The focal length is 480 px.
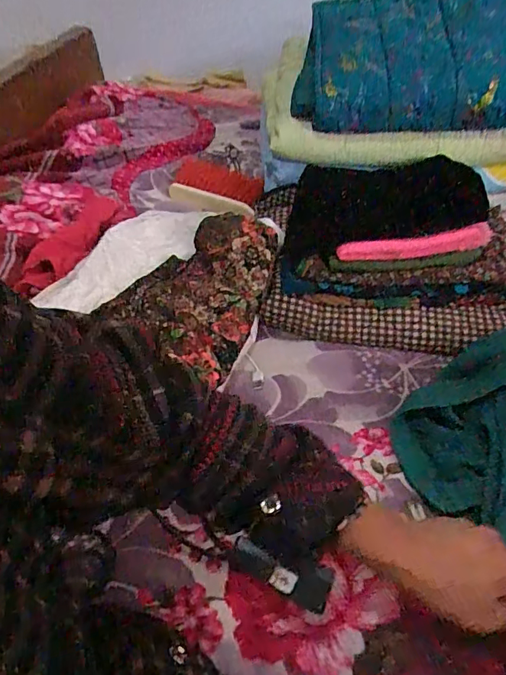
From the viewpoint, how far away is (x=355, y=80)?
720 millimetres

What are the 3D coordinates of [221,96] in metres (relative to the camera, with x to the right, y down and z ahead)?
(-0.080, -0.619, 1.218)

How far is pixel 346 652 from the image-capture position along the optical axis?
0.39m

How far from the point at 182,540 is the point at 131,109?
3.354 feet

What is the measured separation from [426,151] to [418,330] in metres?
0.32

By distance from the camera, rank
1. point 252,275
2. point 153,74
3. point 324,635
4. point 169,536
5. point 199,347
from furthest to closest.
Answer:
point 153,74
point 252,275
point 199,347
point 169,536
point 324,635

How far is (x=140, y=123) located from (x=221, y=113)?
21.1cm

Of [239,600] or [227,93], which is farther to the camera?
[227,93]

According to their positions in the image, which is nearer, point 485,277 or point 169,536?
point 169,536

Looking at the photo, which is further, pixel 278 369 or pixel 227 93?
pixel 227 93

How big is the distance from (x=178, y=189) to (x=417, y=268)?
1.602 feet

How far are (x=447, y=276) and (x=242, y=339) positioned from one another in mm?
273

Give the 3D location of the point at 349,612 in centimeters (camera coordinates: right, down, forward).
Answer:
(8.3, 23.7, 41.0)

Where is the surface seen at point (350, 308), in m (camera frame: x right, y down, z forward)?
(0.128, -0.038, 0.625)

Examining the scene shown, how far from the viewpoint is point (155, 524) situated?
1.558 feet

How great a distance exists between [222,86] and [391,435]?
1.09m

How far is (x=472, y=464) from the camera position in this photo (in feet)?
1.59

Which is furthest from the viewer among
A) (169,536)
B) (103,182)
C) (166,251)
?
(103,182)

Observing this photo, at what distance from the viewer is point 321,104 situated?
733 millimetres

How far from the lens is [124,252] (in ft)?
2.25

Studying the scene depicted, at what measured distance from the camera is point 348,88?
72.1cm

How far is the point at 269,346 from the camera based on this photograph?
652 millimetres

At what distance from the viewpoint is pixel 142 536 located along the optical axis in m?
0.47
